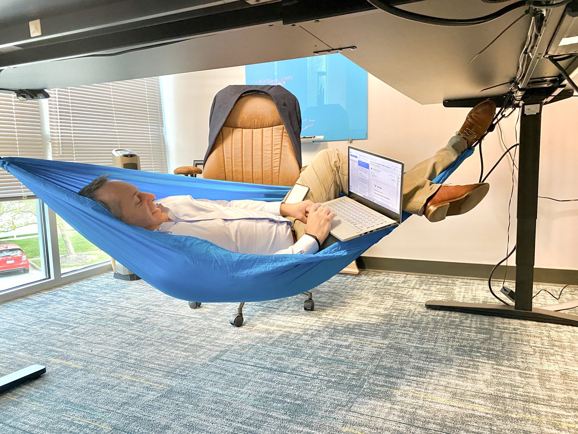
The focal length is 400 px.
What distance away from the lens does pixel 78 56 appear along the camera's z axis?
1087mm

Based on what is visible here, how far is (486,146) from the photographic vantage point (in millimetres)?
2498

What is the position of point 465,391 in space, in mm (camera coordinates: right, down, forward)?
(612, 604, 1385)

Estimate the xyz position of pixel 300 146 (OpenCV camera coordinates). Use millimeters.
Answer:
(67, -418, 2379)

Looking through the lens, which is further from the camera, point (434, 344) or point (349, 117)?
point (349, 117)

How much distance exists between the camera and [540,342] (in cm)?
173

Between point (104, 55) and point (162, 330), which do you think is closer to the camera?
point (104, 55)

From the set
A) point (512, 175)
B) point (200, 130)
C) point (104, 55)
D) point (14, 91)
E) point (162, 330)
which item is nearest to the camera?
point (104, 55)

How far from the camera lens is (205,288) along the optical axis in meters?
1.21

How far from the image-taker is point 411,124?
266cm

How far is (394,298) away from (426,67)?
1433 mm

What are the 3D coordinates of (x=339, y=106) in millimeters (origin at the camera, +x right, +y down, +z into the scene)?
(361, -785, 2836)

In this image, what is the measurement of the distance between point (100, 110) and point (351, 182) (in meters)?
2.32

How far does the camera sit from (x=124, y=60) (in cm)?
113

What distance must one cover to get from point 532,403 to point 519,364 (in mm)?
261

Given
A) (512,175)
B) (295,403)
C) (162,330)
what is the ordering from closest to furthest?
(295,403) < (162,330) < (512,175)

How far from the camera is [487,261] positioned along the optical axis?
2.59m

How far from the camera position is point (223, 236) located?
1.36m

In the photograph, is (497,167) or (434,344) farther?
(497,167)

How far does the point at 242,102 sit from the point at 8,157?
142 cm

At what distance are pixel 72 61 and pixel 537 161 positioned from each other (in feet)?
6.42

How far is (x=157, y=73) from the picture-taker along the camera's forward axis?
4.21 ft

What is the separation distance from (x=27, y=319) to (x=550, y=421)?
246cm
